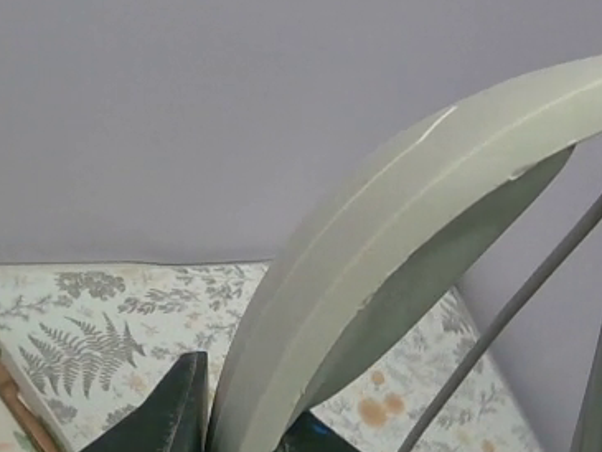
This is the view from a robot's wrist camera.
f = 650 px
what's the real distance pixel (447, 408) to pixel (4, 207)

around 0.608 meters

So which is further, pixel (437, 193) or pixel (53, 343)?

pixel (53, 343)

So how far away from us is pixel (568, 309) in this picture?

around 0.921 meters

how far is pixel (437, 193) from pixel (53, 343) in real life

around 0.654 meters

